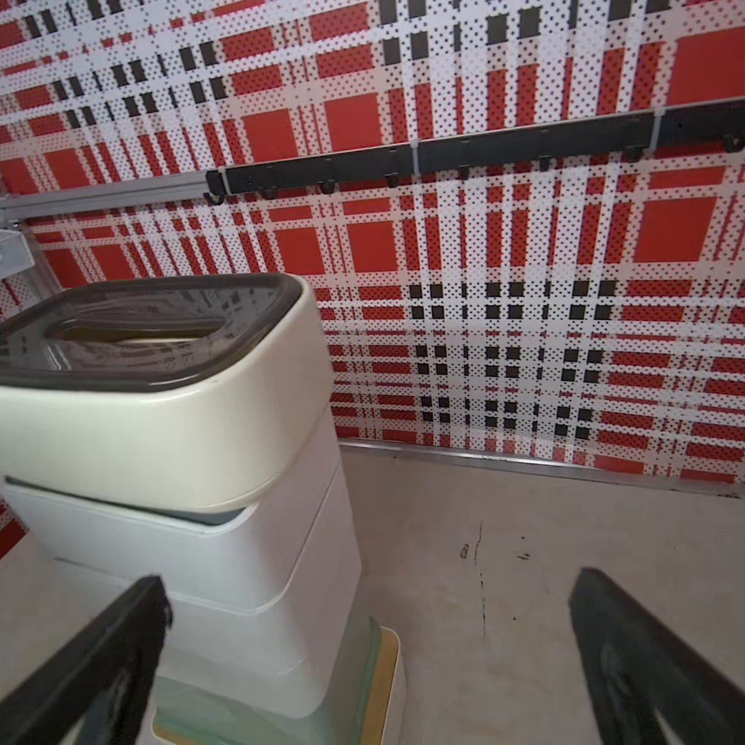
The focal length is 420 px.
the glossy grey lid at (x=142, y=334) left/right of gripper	Left.
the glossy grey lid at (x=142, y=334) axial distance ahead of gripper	132 mm.
